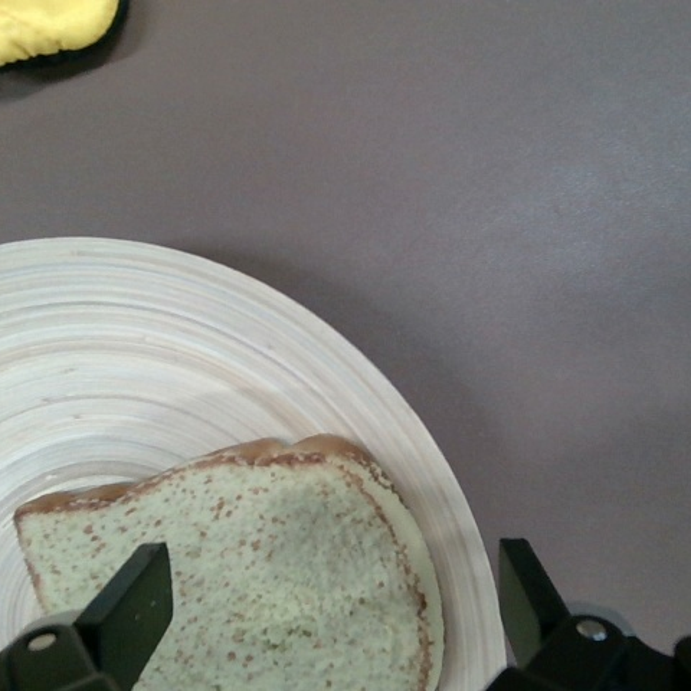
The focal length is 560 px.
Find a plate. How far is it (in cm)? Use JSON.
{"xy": [75, 360], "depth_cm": 20.6}
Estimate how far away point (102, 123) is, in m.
0.239
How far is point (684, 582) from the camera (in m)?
0.225
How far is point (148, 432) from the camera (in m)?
0.213
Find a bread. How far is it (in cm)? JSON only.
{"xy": [305, 589], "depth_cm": 18.5}
